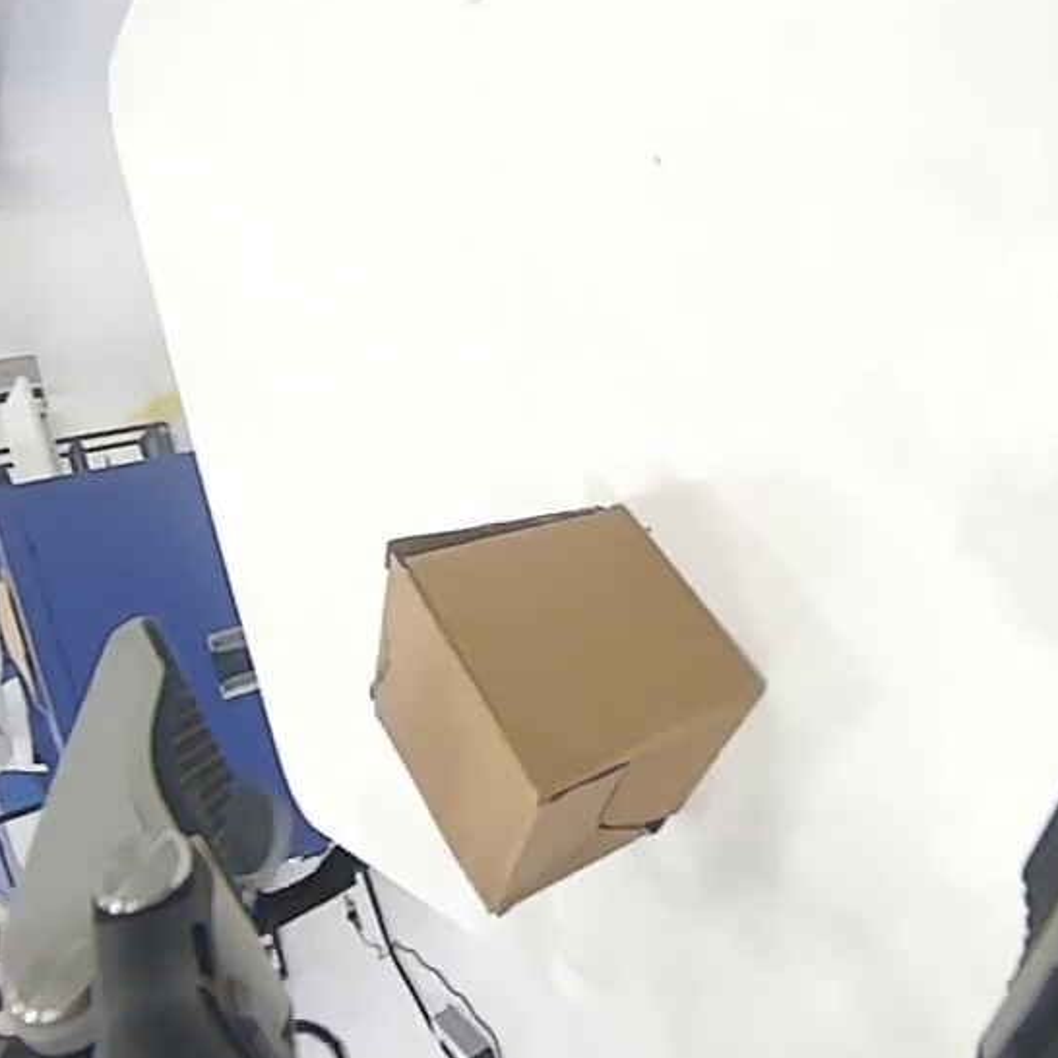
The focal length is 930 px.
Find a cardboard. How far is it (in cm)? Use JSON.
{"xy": [560, 690], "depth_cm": 25.3}
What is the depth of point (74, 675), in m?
1.233
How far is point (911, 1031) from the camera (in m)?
0.265
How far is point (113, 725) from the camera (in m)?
0.102
